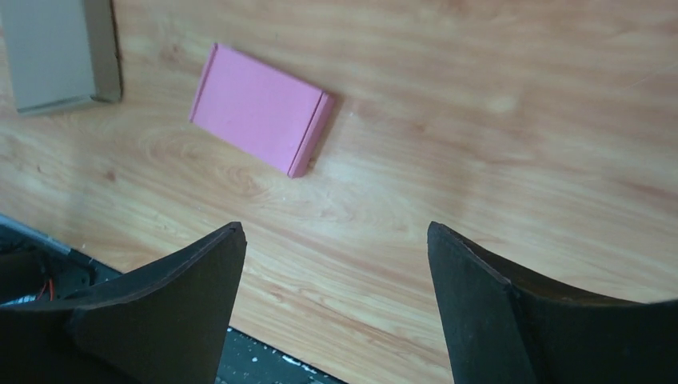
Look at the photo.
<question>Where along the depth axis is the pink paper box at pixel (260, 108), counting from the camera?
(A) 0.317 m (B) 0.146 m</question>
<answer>A</answer>
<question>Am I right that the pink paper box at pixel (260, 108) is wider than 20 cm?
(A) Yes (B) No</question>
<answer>B</answer>
